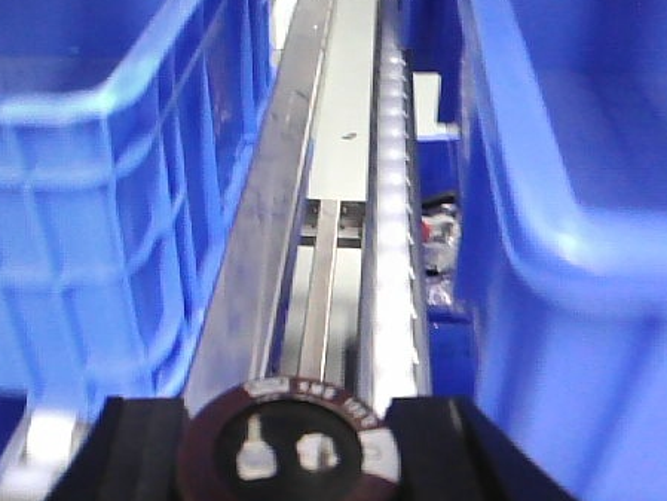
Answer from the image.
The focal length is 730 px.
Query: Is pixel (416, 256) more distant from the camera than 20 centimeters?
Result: yes
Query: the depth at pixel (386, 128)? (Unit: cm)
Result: 61.4 centimeters
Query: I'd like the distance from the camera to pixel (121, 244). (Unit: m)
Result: 0.297 meters
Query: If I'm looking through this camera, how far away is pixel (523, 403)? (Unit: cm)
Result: 25.7 centimeters
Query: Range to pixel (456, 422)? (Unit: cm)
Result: 10.7 centimeters
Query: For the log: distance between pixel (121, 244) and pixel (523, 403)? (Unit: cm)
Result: 16.5 centimeters
